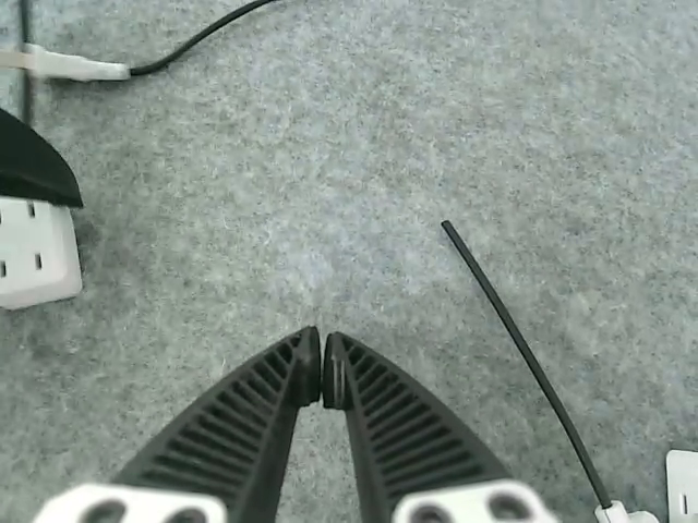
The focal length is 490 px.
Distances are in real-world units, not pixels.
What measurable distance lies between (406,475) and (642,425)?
176 millimetres

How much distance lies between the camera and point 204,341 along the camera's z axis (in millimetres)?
201

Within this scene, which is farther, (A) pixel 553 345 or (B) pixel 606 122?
(B) pixel 606 122

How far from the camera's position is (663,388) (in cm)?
21.9

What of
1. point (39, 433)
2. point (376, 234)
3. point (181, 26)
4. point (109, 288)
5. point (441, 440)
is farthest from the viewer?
point (181, 26)

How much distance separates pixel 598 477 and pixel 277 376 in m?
0.156

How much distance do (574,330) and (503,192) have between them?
0.244 feet

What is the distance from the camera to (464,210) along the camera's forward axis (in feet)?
0.786

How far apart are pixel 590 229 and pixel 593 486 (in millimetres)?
118

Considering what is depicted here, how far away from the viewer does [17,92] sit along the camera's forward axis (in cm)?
23.2

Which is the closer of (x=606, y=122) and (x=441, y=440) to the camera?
(x=441, y=440)

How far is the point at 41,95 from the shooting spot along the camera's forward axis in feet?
0.763

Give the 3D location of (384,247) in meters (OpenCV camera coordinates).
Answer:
(0.012, -0.007, 0.227)

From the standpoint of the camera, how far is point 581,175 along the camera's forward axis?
25.6 centimetres

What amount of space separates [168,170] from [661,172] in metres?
0.252

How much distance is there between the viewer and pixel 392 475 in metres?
0.083

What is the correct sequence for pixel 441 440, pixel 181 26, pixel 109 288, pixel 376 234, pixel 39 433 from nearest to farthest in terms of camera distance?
pixel 441 440
pixel 39 433
pixel 109 288
pixel 376 234
pixel 181 26

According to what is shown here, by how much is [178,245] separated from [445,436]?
0.160 m

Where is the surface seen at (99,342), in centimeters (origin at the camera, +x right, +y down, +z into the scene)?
(-10.3, 3.2, 19.6)

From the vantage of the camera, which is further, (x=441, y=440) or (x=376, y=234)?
(x=376, y=234)

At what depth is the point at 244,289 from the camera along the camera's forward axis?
0.692ft

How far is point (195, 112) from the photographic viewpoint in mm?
240

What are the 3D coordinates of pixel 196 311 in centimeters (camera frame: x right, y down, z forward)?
(-6.8, 2.0, 20.5)
